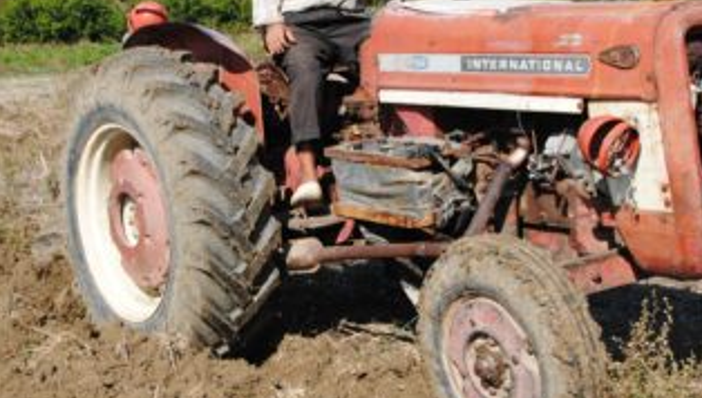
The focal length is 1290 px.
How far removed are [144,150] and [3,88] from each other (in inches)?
566

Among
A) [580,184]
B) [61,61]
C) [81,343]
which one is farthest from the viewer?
[61,61]

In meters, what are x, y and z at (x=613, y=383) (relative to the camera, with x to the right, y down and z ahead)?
(0.80, 0.56, 3.96)

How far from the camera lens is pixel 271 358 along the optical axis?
526 cm

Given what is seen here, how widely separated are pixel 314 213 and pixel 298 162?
0.24m

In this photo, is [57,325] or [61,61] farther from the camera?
[61,61]

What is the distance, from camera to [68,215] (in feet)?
19.0

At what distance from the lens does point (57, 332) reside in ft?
18.1

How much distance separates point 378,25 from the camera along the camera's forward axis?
509 cm

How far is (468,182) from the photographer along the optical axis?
15.6 ft

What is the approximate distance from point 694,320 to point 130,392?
260 centimetres

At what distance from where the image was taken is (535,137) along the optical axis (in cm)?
460

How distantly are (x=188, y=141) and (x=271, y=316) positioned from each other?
0.81 meters

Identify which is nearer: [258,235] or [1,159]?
[258,235]

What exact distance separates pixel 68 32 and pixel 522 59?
3063 cm

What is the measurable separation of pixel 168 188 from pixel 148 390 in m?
0.78

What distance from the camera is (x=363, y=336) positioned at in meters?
5.61

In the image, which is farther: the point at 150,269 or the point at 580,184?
the point at 150,269

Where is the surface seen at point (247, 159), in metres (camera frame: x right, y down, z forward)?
(-0.39, -0.15, 4.85)

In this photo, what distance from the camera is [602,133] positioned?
420cm

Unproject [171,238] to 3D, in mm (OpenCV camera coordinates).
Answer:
(-702, 152, 5003)

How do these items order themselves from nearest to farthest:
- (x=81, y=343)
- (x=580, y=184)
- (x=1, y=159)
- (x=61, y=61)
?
(x=580, y=184), (x=81, y=343), (x=1, y=159), (x=61, y=61)

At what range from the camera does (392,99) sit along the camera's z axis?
5.03m
